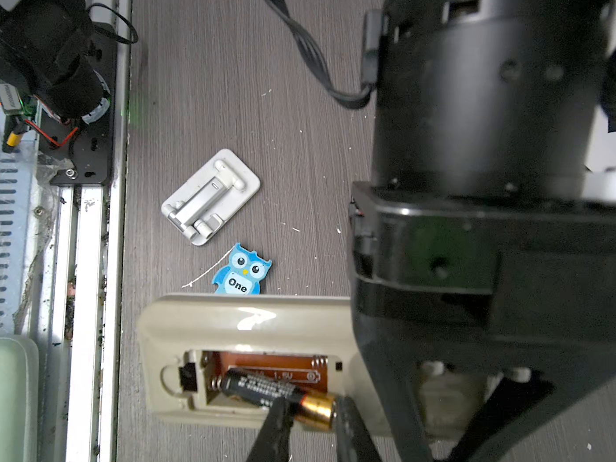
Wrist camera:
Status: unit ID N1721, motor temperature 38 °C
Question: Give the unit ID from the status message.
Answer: N1721

Question: From this vantage point, how far off is the point at x=151, y=228 in inches? Reply in plain English.
Answer: The point at x=151, y=228 sits about 14.0 in away.

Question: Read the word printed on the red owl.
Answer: The owl is blue, not red, and the word on it is "One".

Question: If I'm looking through this camera, how far away is the remote at x=241, y=323 in inches? Reply in plain English.
Answer: Approximately 4.0 in.

Question: Compute the depth of the point at x=263, y=53 in camera coordinates. Use inches. Reply in plain English.
Answer: It's 17.2 in away.

Question: Can you tell how far the point at x=222, y=232 is from the camera in inches? Reply in plain English.
Answer: Roughly 14.6 in.

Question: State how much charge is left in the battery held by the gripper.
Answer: Can't tell from the photo.

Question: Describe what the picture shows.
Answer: A black robot gripper holds a black and gold battery at the open battery compartment of a beige device, with a blue owl and a small white plastic piece nearby on a dark wood-grain surface.

